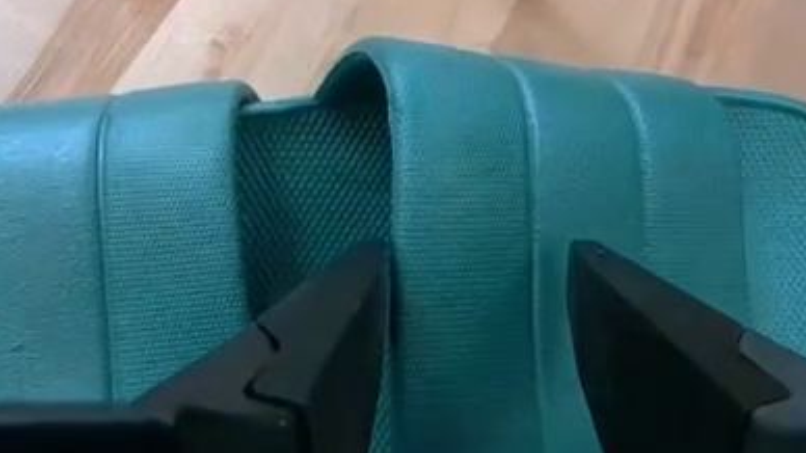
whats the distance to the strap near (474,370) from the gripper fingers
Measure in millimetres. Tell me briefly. I'd put it at 16 mm.
